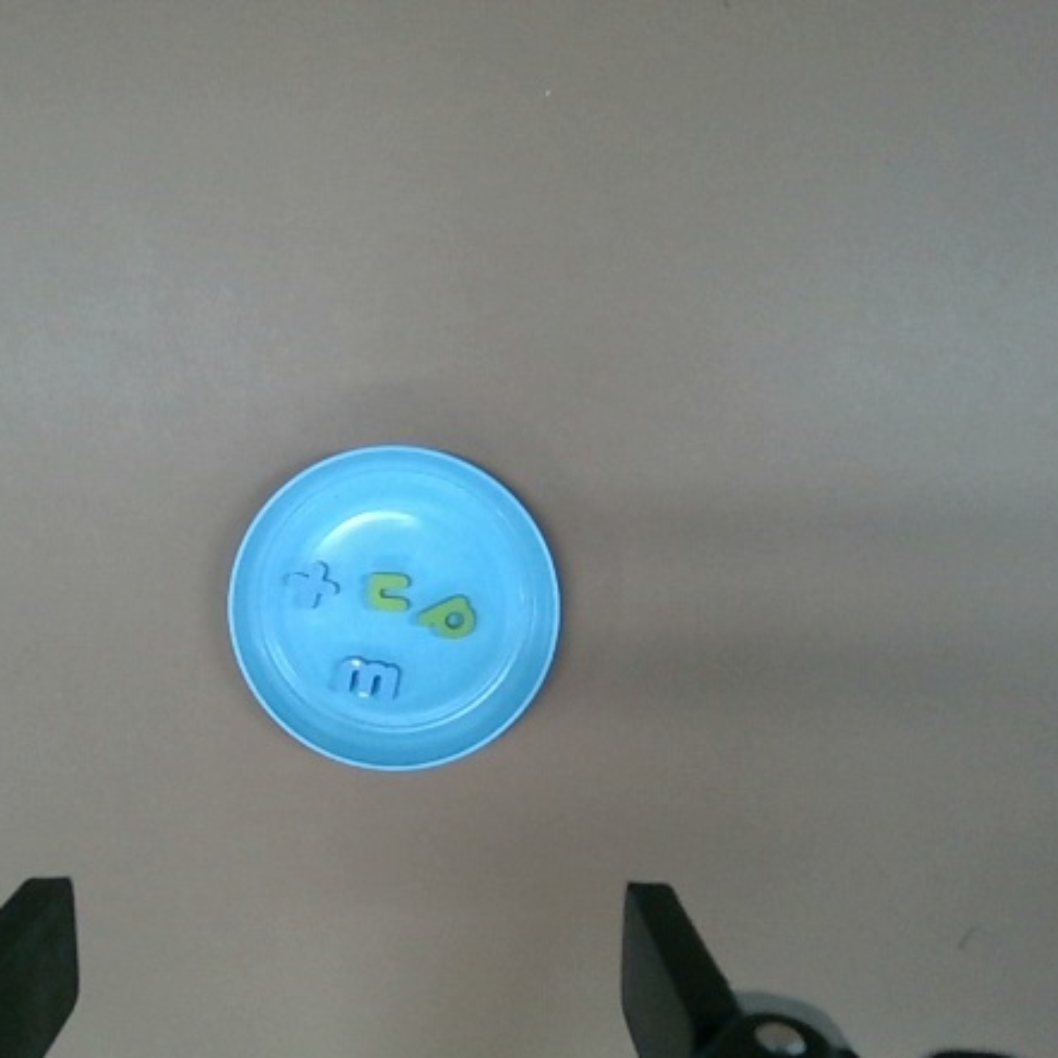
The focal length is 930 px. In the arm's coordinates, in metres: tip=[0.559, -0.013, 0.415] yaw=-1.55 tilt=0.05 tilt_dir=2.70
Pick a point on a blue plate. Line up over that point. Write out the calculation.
Blue plate: at (391, 585)
Where the gripper would land: (406, 594)
Gap right in the picture ≈ -0.009 m
Gap up in the picture ≈ 0.006 m
Picture right, in the arm's axes = (cos(yaw), sin(yaw)) = (cos(-1.55), sin(-1.55)) = (0.021, -1.000)
Picture up, in the arm's axes = (-sin(yaw), cos(yaw)) = (1.000, 0.021)
Move = gap right × picture right + gap up × picture up = -0.009 × (0.021, -1.000) + 0.006 × (1.000, 0.021) = (0.006, 0.009) m
Goal = tip + move = (0.559, -0.013) + (0.006, 0.009) = (0.565, -0.004) m
Distance to move = √(0.006² + 0.009²) = 0.011 m
Lined up before the move (within 0.02 m)? 0.011 < 0.02, so yes
